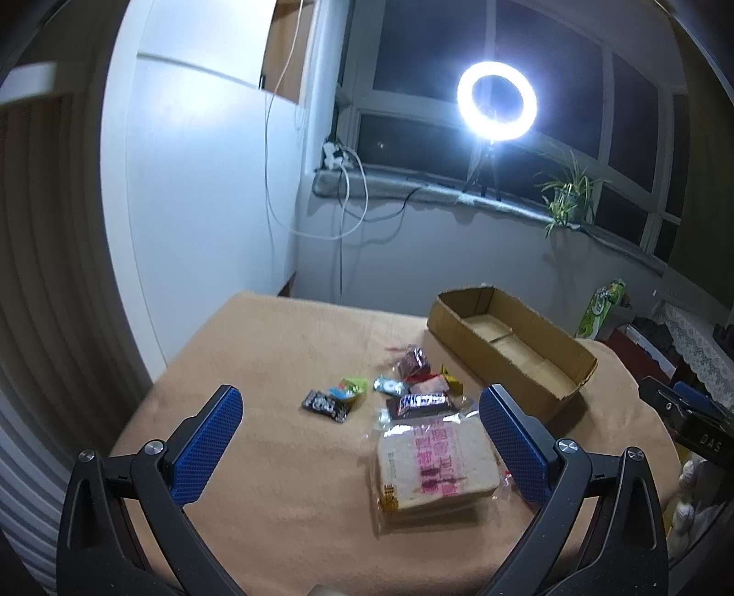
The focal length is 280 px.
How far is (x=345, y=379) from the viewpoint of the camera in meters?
0.329

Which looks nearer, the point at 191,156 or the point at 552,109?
the point at 191,156

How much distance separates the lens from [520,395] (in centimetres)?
29.5

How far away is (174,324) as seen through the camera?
1.076ft

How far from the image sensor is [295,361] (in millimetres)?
360

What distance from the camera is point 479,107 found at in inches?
25.95

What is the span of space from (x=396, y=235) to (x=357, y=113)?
93.3 centimetres

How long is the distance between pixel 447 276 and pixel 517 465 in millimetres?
836

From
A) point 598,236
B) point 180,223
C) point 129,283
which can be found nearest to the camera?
point 129,283

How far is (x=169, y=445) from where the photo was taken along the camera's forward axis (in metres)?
0.063

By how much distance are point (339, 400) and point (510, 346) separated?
0.312 meters

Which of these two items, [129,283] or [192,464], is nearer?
[192,464]

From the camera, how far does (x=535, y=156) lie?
1.253 m

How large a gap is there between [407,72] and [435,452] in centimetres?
165.7

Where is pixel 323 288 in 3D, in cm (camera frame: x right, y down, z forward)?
(-13.0, -5.3, 93.3)

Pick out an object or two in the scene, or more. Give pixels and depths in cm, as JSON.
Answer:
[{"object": "white cabinet", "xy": [197, 183], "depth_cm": 32.3}, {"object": "green packet", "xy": [350, 386], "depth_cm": 31.3}, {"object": "dark red packet", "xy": [411, 361], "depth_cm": 34.7}, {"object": "tan-covered table", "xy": [266, 358], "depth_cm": 35.7}, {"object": "black packet", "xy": [324, 405], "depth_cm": 29.5}, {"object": "empty cardboard box", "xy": [513, 342], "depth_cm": 44.8}]

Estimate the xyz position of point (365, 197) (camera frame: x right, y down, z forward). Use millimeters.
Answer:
(10, -307, 773)

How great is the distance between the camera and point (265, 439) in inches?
9.90
